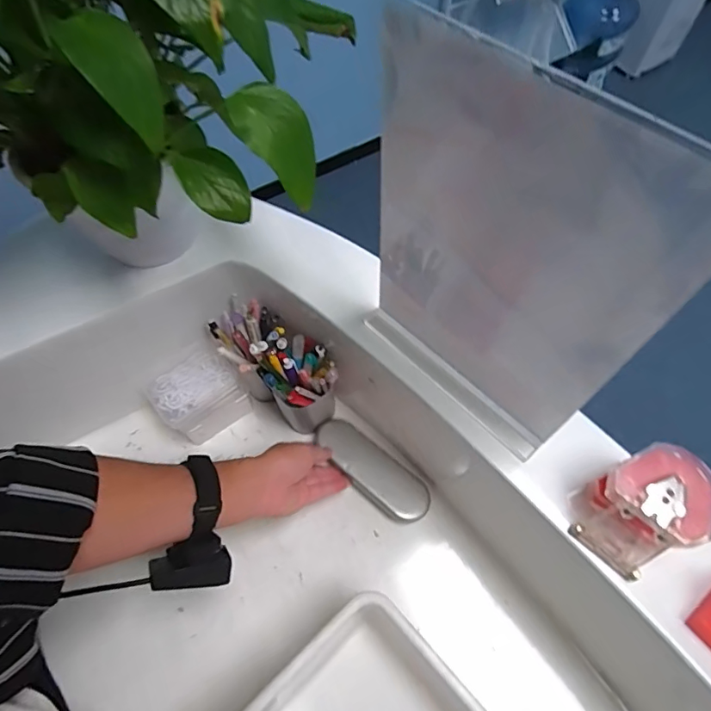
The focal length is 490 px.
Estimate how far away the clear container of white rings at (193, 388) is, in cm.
64.8
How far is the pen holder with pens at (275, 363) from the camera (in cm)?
63.1
